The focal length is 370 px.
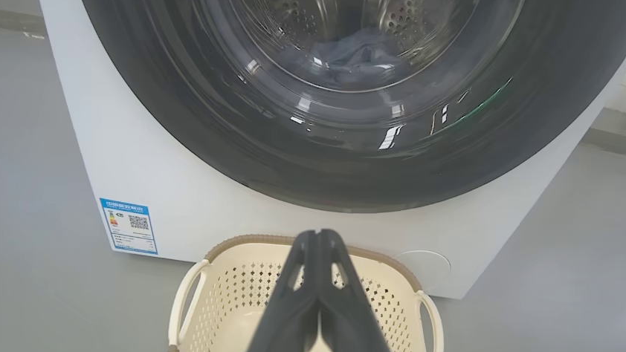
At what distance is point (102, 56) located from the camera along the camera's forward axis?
14.28 inches

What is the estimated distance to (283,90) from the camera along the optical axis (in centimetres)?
38.1

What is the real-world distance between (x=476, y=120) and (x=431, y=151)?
2.06 inches

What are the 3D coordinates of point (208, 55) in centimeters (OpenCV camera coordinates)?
(-10.0, -11.7, 35.4)

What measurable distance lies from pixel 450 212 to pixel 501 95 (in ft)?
0.590

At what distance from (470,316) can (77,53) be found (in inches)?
24.70

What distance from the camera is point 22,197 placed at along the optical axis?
0.619m

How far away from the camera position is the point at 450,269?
0.531 metres

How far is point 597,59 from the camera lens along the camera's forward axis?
295 mm

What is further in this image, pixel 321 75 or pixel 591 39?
pixel 321 75

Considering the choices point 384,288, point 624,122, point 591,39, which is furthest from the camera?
point 624,122

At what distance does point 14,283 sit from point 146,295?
178mm

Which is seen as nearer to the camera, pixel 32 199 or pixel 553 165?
pixel 553 165

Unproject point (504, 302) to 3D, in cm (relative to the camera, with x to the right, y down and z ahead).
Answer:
(32.2, 21.4, 59.3)

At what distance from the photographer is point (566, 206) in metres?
0.841

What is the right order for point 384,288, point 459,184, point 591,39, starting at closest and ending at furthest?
point 591,39
point 459,184
point 384,288

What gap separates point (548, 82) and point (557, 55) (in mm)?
24

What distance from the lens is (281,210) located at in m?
0.475

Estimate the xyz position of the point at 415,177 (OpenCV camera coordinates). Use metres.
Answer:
(0.108, 0.002, 0.373)

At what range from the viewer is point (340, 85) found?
38.3 centimetres

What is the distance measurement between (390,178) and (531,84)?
15.8 centimetres

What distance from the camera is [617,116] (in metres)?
1.139

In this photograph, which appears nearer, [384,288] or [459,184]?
[459,184]
